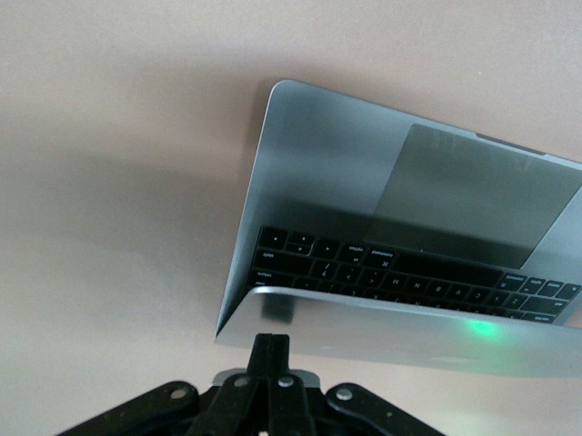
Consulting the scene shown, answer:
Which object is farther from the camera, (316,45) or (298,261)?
(298,261)

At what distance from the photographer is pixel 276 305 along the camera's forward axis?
6.50 inches

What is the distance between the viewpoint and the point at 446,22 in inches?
7.20

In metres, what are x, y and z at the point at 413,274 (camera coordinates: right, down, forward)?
(0.091, 0.040, 0.267)

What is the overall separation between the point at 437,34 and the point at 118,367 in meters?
0.339

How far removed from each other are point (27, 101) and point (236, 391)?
0.186m

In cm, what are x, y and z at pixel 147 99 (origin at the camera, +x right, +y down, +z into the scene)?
(-7.9, -6.7, 19.1)

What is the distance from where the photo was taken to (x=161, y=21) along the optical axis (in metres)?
0.172

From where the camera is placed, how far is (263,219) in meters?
0.230

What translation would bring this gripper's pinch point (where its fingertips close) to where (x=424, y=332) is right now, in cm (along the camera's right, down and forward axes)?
(8.1, -0.2, 2.6)

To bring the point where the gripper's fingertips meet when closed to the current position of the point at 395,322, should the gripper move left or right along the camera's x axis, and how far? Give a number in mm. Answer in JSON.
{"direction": "right", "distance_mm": 61}

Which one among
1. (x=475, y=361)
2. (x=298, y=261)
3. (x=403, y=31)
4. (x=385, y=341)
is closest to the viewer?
(x=403, y=31)

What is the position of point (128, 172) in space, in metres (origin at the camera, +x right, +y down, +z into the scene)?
(-0.099, -0.030, 0.211)

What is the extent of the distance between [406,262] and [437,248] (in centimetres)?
2.5

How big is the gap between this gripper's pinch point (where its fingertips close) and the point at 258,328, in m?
0.034

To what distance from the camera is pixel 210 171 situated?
0.215m

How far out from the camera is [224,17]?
0.173m

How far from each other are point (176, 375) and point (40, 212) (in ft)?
0.588

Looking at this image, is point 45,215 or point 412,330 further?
point 45,215

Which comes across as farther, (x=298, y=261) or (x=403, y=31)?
(x=298, y=261)

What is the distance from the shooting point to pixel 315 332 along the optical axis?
201 mm

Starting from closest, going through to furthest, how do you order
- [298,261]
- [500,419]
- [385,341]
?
[385,341], [298,261], [500,419]

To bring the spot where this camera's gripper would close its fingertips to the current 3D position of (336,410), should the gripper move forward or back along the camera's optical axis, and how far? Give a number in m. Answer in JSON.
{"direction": "back", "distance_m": 0.060}

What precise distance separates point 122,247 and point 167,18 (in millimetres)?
145

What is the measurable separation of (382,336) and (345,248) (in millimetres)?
68

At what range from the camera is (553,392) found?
1.235ft

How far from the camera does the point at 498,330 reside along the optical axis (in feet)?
0.599
